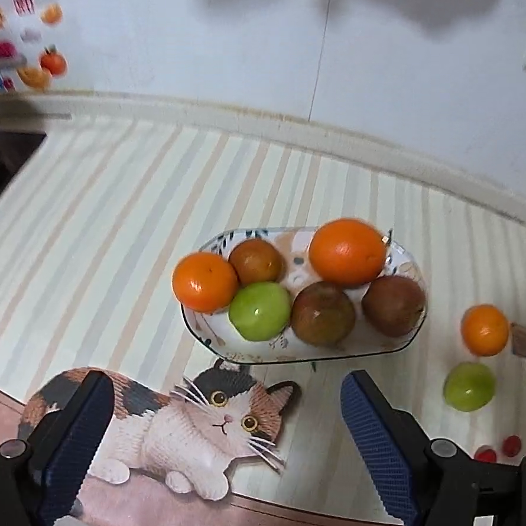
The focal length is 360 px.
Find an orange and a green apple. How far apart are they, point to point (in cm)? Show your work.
Orange: pixel (348, 250), depth ≈ 35.0 cm
Green apple: pixel (260, 308), depth ≈ 33.8 cm
Gap across the image ≈ 10.8 cm
Depth gap = 35.0 − 33.8 = 1.2 cm
Straight-line distance = √(gap across the image² + depth gap²) = √(10.8² + 1.2²) = 10.9 cm
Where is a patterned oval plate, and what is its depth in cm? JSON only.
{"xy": [214, 330], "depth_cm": 37.3}
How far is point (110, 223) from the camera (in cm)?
46.2
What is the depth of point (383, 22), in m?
0.33
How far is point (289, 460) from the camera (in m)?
0.32
